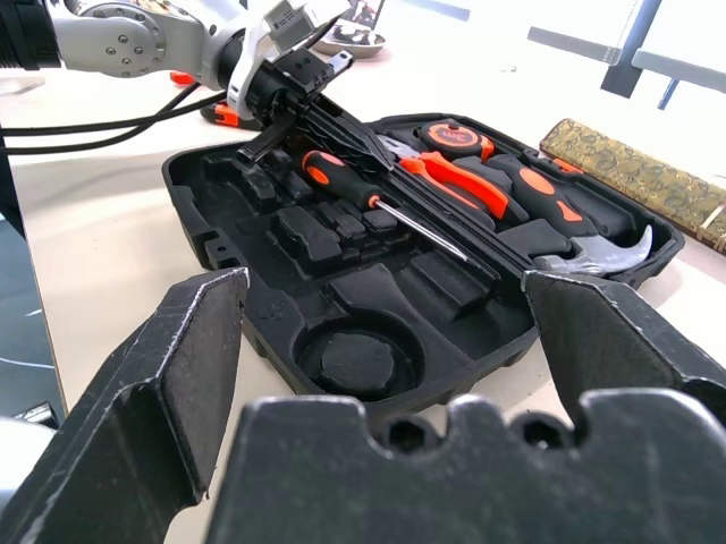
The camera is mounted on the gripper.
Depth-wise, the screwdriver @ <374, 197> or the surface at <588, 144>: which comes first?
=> The screwdriver @ <374, 197>.
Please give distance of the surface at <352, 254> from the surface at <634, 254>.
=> 17.3 centimetres.
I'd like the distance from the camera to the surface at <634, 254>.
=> 27.4 centimetres.
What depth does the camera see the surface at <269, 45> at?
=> 28.0 centimetres.
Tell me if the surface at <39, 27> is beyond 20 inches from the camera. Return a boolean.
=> False
